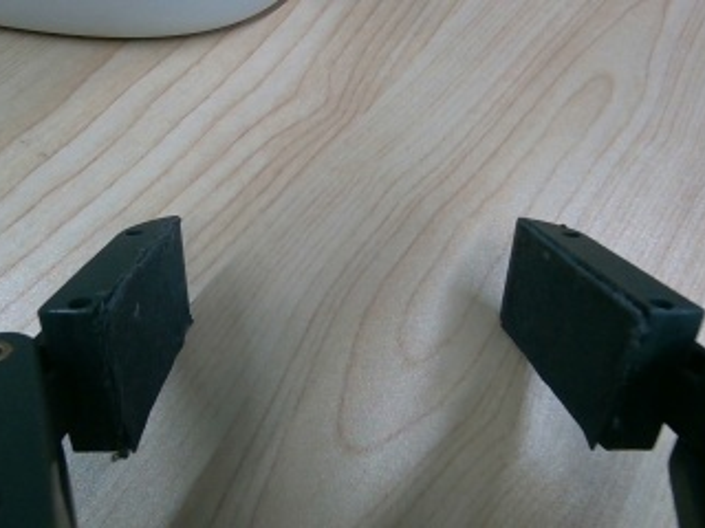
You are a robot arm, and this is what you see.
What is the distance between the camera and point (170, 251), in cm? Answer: 7.4 cm
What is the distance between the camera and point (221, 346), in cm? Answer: 9.9 cm
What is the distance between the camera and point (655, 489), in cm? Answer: 9.5 cm
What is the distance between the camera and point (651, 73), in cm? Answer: 14.4 cm
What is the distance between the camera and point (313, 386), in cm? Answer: 9.8 cm
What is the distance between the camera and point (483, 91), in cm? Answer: 13.6 cm
